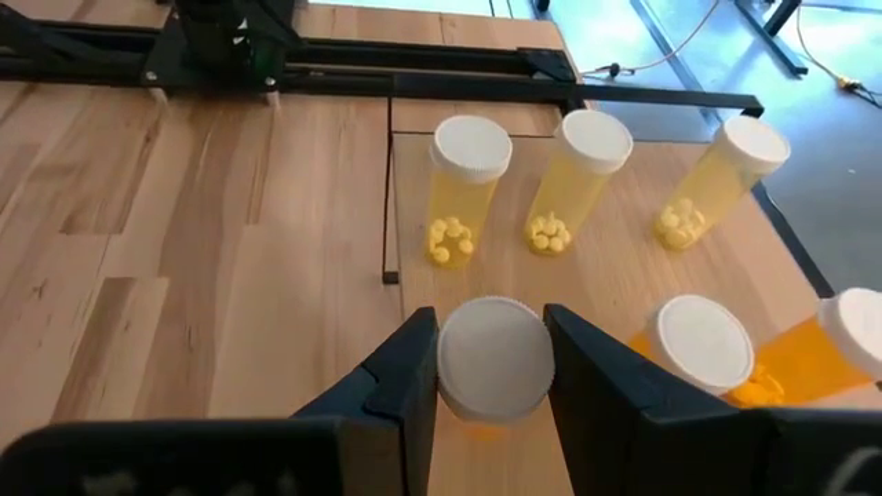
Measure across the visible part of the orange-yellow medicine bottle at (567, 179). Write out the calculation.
Physical size: about 6.5 cm
Opposite edges: (527, 242), (610, 116)
Size in the image = sqrt((610 - 527)^2 + (242 - 116)^2) = 151 px
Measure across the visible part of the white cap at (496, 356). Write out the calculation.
Physical size: about 2.6 cm
Opposite edges: (496, 296), (496, 422)
Size in the image = 422 - 296 = 126 px
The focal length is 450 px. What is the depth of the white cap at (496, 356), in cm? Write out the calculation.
Distance = focal length * physical size / size in the image = 450 * 2.6 / 126 = 9.3 cm
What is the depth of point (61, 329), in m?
0.30
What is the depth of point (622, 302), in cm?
19.6
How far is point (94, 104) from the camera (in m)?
0.42
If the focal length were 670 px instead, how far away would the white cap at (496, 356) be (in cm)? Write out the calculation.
Distance = focal length * physical size / size in the image = 670 * 2.6 / 126 = 13.8 cm
